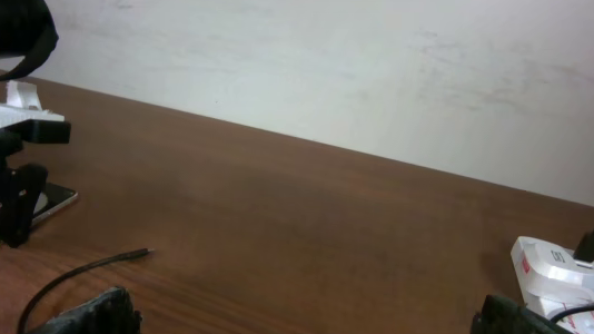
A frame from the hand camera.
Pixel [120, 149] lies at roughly 54.3 cm from the camera.
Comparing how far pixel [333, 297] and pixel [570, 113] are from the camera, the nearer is pixel [333, 297].
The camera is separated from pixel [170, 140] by 59.0 cm.
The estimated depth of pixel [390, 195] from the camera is 50.8 cm.
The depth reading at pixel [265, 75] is 62.9 cm.
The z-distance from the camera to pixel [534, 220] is 48.7 cm.
